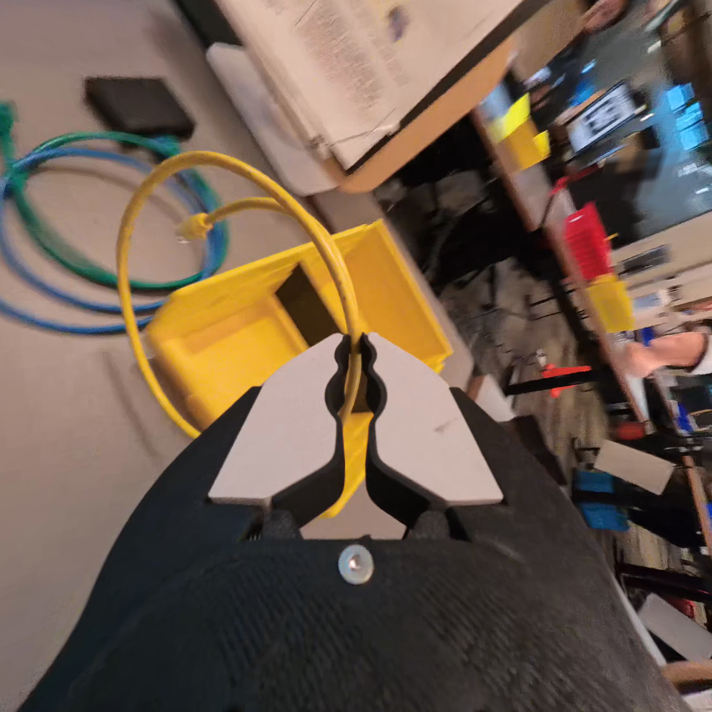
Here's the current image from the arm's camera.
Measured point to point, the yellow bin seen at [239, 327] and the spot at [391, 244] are 8.8 in apart.
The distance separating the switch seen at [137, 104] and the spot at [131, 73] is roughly 2.8 in.
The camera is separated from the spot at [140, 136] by 12.2 in.
